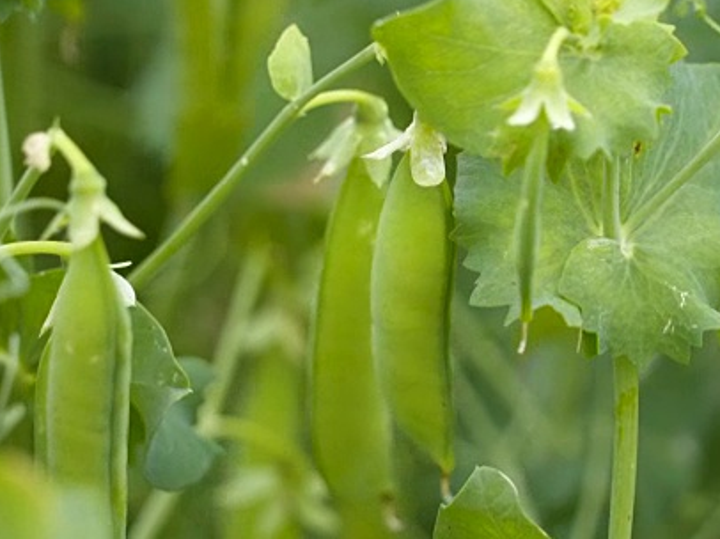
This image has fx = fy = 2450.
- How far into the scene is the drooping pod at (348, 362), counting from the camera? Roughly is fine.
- 51 centimeters
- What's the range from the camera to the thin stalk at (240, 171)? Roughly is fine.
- 48 centimeters
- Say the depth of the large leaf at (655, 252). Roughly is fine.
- 48 centimeters
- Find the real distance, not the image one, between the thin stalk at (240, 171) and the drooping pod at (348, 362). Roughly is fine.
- 5 centimeters
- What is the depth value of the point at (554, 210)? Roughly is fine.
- 48 centimeters
